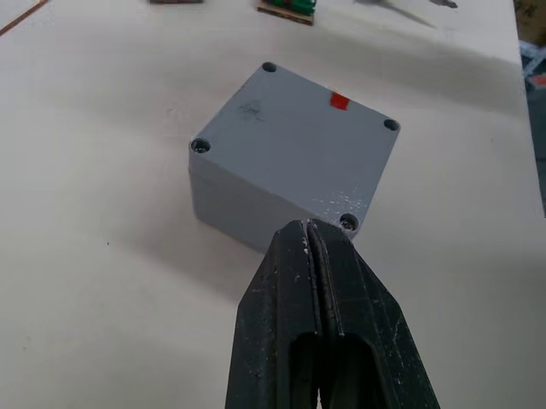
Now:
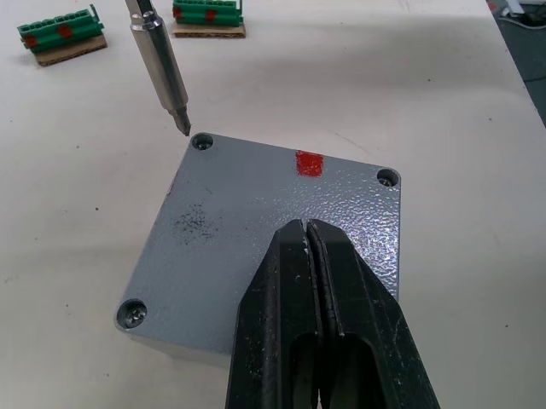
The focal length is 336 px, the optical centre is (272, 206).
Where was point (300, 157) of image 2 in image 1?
[334, 95]
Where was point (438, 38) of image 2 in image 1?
[467, 67]
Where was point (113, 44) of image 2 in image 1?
[208, 2]
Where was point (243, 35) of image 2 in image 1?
[311, 23]
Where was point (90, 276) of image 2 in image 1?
[159, 146]
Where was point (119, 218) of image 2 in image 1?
[188, 117]
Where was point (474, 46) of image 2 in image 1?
[496, 80]
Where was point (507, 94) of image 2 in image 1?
[511, 121]
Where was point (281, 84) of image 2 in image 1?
[331, 65]
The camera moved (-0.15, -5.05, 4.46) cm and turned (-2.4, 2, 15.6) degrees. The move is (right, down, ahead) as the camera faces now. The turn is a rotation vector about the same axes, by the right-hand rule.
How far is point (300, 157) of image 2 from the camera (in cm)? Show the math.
Same point in image 1: (334, 95)
Lens distortion: small
With the camera's turn undone = (334, 95) rotated by (2.4, -2, -15.6) degrees = (289, 69)
Parallax in y = 69 - 157 = -88 px
Pixels from centre = 69 - 206 = -137 px
Depth = (focal length * move down - pixels from centre * move ahead) / parallax = (336 * (-5.05) - (-137) * 4.46) / (-88) = (-1696.8 - (-611.02)) / (-88) = -1085.78 / (-88) = 12.3 cm
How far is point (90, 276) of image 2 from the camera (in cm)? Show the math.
Same point in image 1: (159, 146)
Lens distortion: small
With the camera's turn undone = (159, 146) rotated by (2.4, -2, -15.6) degrees = (131, 166)
Parallax in y = 166 - 276 = -110 px
Pixels from centre = 166 - 206 = -40 px
Depth = (focal length * move down - pixels from centre * move ahead) / parallax = (336 * (-5.05) - (-40) * 4.46) / (-110) = (-1696.8 - (-178.4)) / (-110) = -1518.4 / (-110) = 13.8 cm
